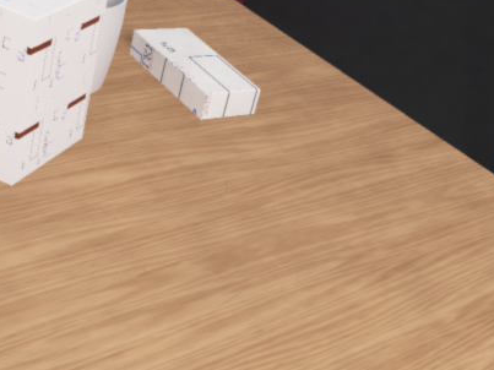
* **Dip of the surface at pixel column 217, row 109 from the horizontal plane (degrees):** 90
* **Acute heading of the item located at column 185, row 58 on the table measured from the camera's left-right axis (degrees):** 54
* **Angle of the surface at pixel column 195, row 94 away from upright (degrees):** 1
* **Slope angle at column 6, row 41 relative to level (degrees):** 90
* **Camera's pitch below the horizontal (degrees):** 30
